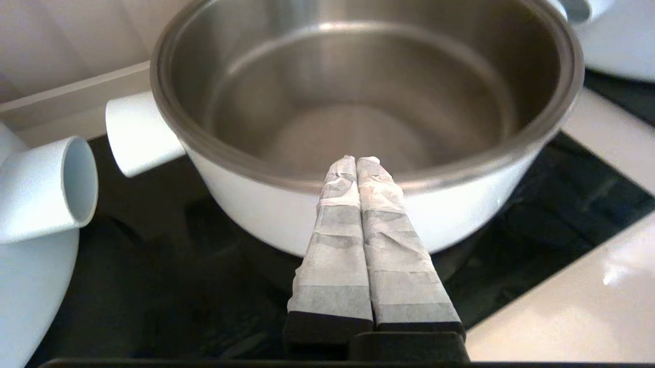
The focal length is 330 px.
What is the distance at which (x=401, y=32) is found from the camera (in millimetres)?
401

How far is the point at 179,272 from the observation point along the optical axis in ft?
0.883

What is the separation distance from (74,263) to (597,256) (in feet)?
1.415

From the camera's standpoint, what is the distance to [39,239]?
0.231m

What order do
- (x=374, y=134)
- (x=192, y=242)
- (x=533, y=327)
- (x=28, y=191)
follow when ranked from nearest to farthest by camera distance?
(x=28, y=191) → (x=533, y=327) → (x=192, y=242) → (x=374, y=134)

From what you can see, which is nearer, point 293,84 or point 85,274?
point 85,274

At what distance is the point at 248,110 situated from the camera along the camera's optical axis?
0.345 metres

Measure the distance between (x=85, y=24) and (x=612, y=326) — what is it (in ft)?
1.929

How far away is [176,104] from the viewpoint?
0.231 meters

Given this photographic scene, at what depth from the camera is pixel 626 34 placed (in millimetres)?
347

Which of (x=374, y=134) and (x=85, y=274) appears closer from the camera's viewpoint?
(x=85, y=274)

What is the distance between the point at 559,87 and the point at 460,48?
0.538ft

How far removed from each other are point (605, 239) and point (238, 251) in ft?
1.016

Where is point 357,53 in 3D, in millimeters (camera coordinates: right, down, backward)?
(35, -163, -401)

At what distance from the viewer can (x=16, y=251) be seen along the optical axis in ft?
0.701

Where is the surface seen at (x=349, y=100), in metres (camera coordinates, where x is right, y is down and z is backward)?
(0.024, -0.099, -0.375)

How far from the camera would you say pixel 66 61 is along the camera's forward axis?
401mm
